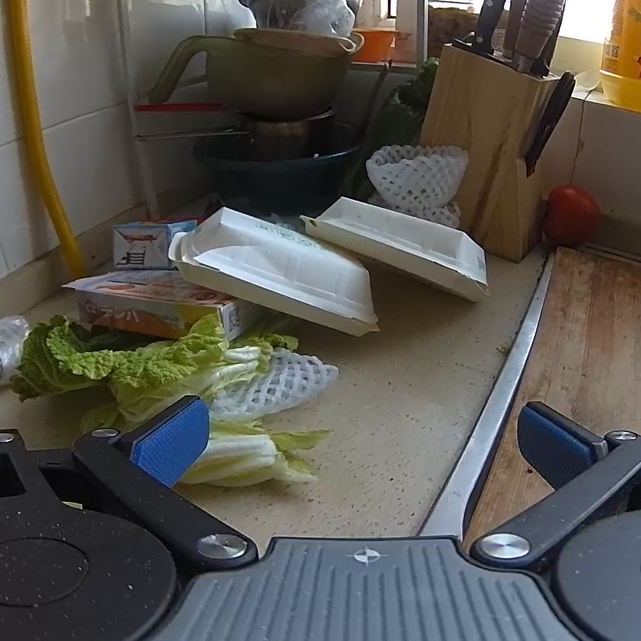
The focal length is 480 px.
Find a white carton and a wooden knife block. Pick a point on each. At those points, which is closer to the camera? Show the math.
White carton: at (432, 252), depth ~ 34.6 cm
Wooden knife block: at (486, 108), depth ~ 41.8 cm
Depths: 34.6 < 41.8
Answer: white carton
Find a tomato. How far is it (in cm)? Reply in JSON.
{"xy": [572, 218], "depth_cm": 46.9}
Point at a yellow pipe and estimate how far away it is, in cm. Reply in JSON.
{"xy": [16, 6], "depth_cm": 28.0}
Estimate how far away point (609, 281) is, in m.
0.409
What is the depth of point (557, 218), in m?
0.480
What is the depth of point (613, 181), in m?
0.479
